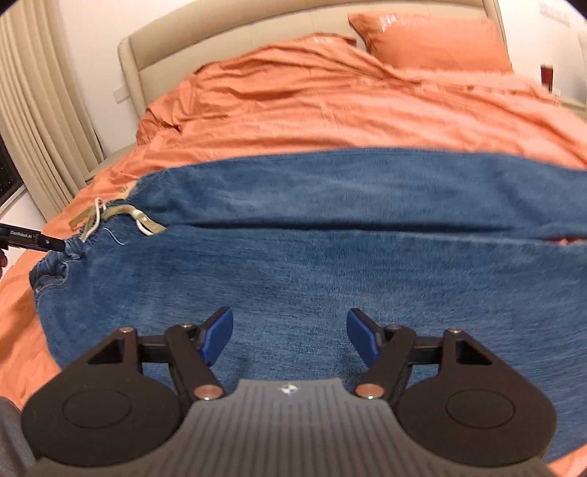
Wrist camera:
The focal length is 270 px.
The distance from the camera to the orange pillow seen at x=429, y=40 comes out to 69.3 centimetres.
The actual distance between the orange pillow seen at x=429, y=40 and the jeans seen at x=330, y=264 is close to 101.0 centimetres.
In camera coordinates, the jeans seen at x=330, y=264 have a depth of 24.2 centimetres.
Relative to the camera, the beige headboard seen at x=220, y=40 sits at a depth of 95.7 centimetres.
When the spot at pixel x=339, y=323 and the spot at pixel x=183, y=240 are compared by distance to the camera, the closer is the spot at pixel x=339, y=323.
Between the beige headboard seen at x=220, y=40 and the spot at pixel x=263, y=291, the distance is 124.5 centimetres.
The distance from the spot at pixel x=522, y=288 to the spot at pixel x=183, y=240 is 34.7 centimetres.
